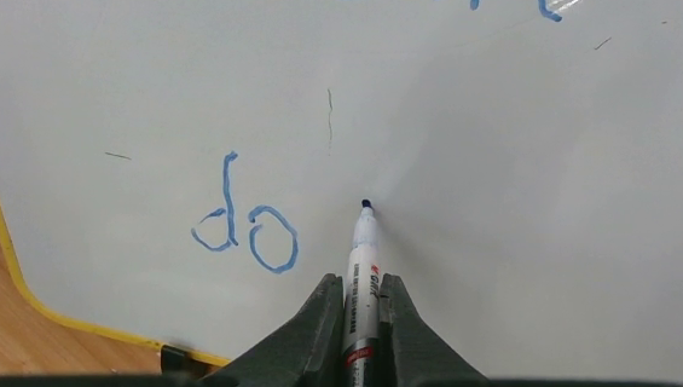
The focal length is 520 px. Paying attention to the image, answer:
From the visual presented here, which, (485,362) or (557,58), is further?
(485,362)

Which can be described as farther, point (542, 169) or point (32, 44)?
point (32, 44)

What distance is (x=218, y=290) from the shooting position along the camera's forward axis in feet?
0.774

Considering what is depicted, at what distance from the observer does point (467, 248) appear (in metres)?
0.191

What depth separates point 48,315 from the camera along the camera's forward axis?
0.894 feet

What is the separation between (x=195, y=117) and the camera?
19.7 cm

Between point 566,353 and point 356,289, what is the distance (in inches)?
4.63

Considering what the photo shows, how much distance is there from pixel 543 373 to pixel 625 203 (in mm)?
85

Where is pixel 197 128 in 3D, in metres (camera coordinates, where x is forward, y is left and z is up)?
(0.199, 0.053, 0.024)

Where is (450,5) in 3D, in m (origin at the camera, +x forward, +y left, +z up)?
(0.154, -0.033, 0.055)

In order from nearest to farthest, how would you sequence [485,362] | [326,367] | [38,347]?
[326,367]
[485,362]
[38,347]

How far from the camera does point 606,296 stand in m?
0.184

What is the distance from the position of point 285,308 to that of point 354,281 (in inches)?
3.92

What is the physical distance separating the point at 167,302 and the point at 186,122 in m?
0.095

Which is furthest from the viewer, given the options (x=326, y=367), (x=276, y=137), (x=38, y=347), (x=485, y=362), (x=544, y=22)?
(x=38, y=347)

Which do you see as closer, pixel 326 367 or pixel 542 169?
pixel 326 367

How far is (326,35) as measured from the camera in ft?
0.554

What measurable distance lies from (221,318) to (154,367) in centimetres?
8.0

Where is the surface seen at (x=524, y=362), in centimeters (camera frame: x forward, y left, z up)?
(20.9, -7.7, -7.1)

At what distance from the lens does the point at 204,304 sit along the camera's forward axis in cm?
24.2

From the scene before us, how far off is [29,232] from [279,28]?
15.9 cm

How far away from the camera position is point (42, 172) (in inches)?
8.96

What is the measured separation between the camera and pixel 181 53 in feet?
0.611
